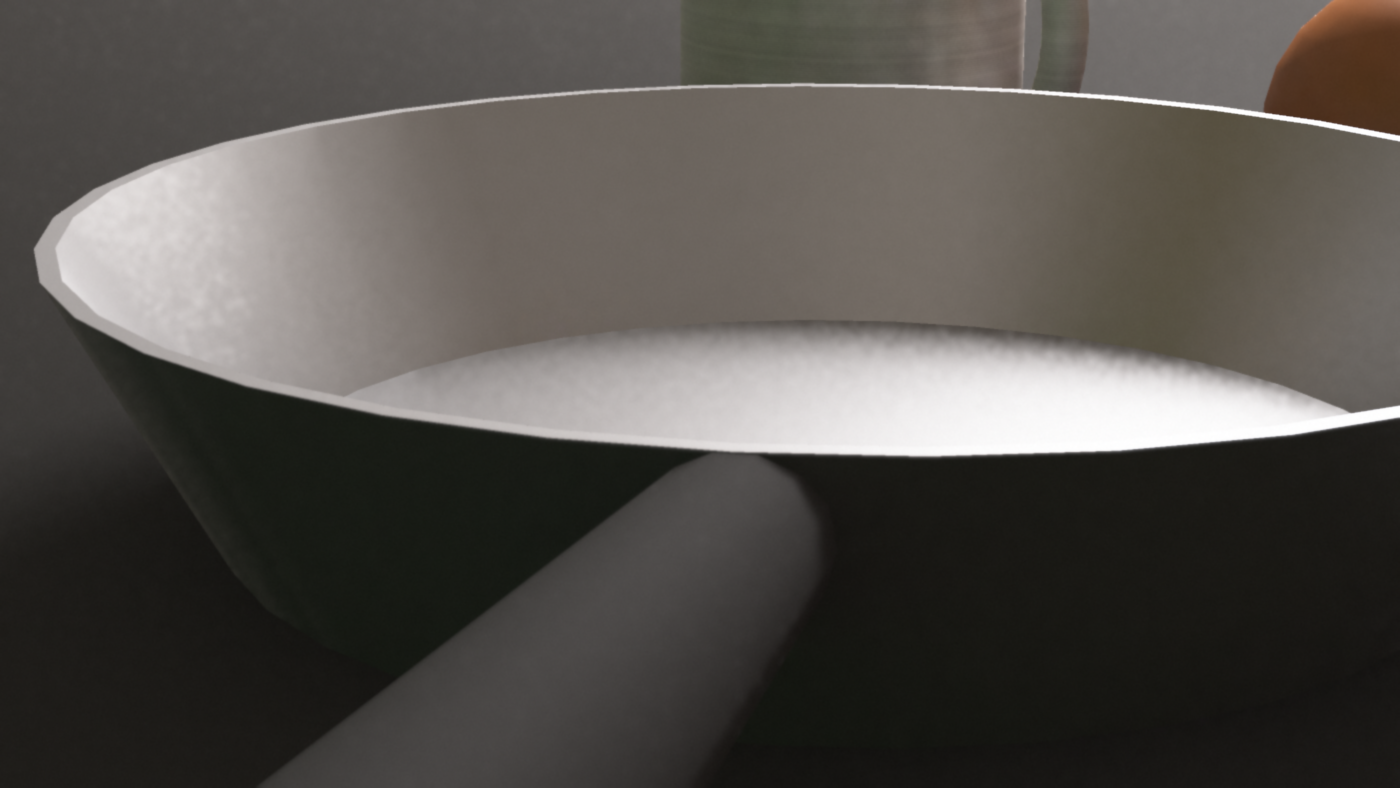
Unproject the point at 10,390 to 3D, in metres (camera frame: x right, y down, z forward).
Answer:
(-0.123, -0.001, 0.460)

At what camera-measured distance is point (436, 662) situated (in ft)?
0.557

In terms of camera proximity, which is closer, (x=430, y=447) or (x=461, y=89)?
(x=430, y=447)

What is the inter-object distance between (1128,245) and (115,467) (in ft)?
0.622

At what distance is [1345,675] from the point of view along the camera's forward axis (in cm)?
33.3

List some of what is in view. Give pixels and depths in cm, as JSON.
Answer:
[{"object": "pan", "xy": [770, 334], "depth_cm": 48.1}]

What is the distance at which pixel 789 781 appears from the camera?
30.3 centimetres

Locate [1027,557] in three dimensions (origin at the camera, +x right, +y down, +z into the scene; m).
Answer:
(0.037, 0.018, 0.289)

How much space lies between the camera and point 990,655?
0.301 metres

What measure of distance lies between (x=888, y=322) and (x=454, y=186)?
8.6 centimetres

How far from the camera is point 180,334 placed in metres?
0.405

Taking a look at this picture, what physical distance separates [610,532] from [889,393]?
0.740 ft

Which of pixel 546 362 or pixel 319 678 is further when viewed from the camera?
pixel 546 362

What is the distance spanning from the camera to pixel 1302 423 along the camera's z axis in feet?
0.942

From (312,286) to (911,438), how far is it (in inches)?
4.28

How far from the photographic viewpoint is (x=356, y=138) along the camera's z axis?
466 millimetres

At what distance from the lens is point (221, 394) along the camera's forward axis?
0.308m

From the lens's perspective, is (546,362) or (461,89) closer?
(546,362)
